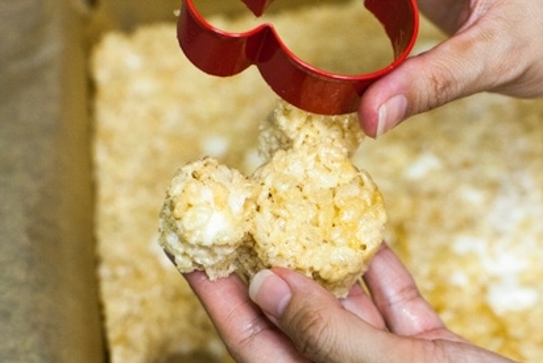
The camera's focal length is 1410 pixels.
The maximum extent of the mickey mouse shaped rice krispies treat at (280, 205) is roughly 76 mm.
